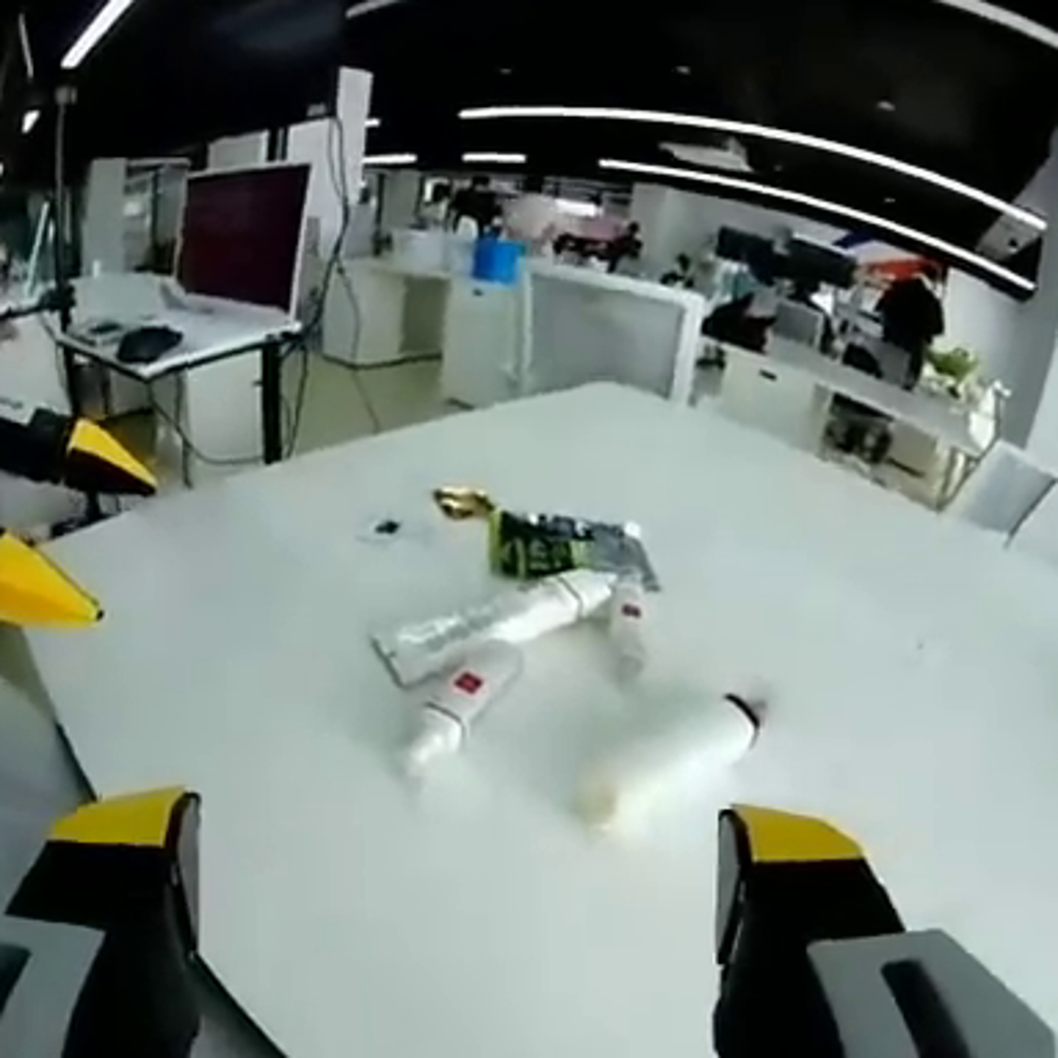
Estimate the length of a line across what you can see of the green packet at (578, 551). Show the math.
Physical span ≈ 15.8 cm
Opposite edges: (490, 542), (647, 558)
Span in pixels = √((647 - 490)² + (558 - 542)²) = 158 px
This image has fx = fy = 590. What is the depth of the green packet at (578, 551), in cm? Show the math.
Distance from the camera = focal length × physical span / span in pixels = 590 × 15.8 / 158 = 59.0 cm
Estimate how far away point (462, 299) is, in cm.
302.7
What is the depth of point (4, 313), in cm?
103.0
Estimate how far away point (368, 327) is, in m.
3.754
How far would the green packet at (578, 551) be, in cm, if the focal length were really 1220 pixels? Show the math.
Distance from the camera = focal length × physical span / span in pixels = 1220 × 15.8 / 158 = 122.0 cm
